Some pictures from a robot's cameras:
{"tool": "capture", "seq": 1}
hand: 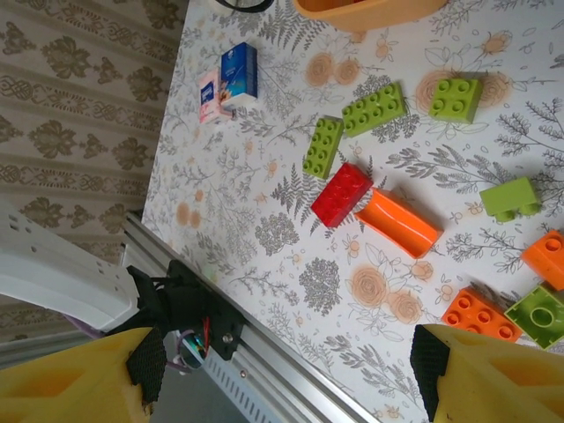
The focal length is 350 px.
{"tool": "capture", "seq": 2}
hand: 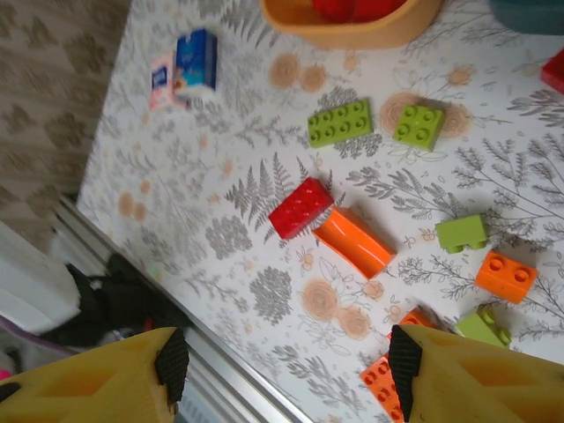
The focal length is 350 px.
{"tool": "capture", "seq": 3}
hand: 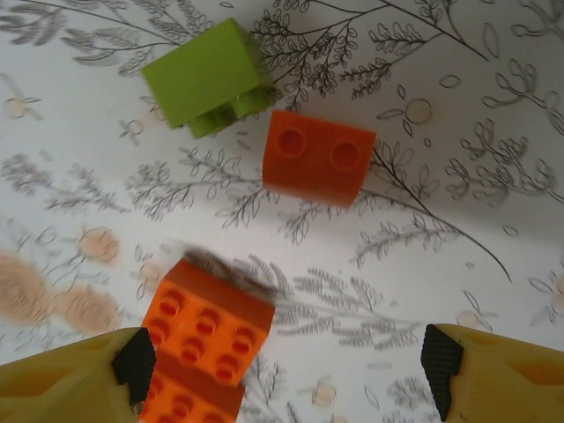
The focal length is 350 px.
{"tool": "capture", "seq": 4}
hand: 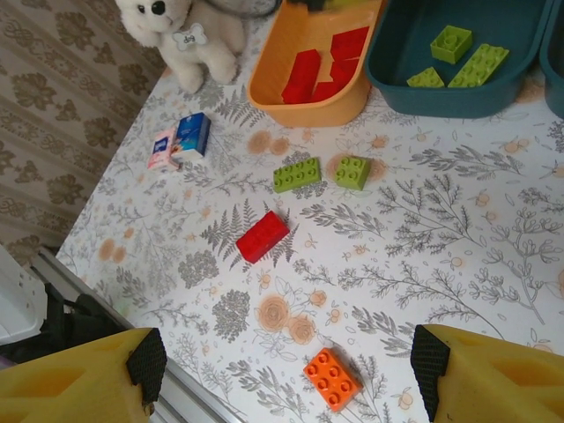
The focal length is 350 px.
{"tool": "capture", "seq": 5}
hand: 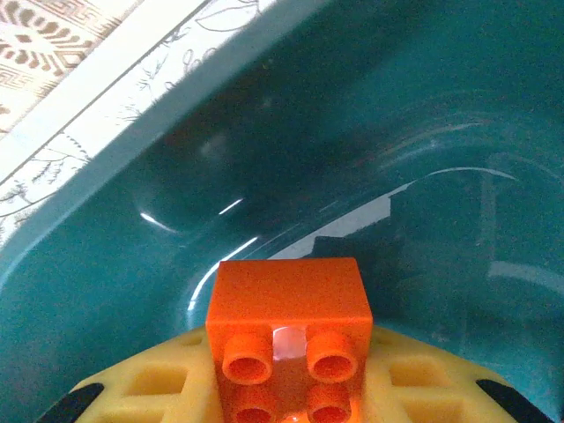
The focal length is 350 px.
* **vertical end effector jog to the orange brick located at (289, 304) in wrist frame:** 2.2 centimetres up.
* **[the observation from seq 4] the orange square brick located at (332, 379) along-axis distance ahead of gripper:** 15.4 centimetres.
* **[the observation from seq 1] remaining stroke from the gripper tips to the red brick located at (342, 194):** 25.2 centimetres.
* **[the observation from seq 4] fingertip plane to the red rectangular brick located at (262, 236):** 29.9 centimetres.
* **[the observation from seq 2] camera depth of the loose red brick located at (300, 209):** 34.2 centimetres.
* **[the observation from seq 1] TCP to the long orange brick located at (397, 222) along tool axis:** 20.3 centimetres.
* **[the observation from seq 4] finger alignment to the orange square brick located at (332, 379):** 4.5 centimetres to the right, 20.7 centimetres down.
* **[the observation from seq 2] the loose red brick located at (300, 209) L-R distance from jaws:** 1.6 centimetres to the right.
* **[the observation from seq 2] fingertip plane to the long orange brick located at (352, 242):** 19.7 centimetres.
